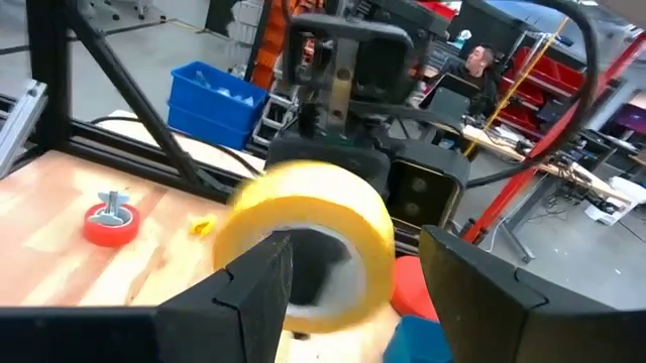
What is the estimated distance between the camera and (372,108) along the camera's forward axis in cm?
16.2

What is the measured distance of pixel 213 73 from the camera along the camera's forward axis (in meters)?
2.298

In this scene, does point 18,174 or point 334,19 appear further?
point 18,174

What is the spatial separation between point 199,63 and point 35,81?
2031mm

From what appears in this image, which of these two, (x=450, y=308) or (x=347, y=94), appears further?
(x=347, y=94)

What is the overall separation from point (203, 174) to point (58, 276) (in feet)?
0.783

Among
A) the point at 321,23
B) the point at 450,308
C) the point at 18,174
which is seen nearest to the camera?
the point at 450,308

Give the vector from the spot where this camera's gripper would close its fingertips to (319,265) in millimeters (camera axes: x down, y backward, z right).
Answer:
(10, -8, -12)

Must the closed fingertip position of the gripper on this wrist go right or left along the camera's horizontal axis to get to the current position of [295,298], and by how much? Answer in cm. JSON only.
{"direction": "left", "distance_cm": 2.1}

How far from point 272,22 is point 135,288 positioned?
2190 millimetres

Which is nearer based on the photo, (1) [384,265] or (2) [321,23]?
(1) [384,265]

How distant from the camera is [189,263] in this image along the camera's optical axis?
434 millimetres

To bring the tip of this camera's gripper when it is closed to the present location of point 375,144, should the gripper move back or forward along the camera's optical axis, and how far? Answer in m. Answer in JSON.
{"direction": "forward", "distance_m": 0.055}

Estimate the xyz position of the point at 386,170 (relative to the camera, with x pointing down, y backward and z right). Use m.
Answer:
(-0.007, -0.156, 0.029)

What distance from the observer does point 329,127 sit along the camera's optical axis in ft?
0.524

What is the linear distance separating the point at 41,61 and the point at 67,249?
0.261 metres

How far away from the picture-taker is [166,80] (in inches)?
108.65

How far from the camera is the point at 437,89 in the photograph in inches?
79.14

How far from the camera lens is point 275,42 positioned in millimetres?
2255

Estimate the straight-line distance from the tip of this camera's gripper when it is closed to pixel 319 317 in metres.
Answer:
0.031

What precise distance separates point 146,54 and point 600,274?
4657 mm

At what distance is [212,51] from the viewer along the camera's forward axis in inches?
152.31

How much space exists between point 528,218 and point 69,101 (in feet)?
10.577

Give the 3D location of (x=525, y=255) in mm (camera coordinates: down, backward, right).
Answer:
(584, -2699, 1671)

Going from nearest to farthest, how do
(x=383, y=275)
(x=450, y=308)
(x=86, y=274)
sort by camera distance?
(x=450, y=308) → (x=383, y=275) → (x=86, y=274)

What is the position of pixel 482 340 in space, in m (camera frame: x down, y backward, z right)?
(0.034, -0.071, 0.035)

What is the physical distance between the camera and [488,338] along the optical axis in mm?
69
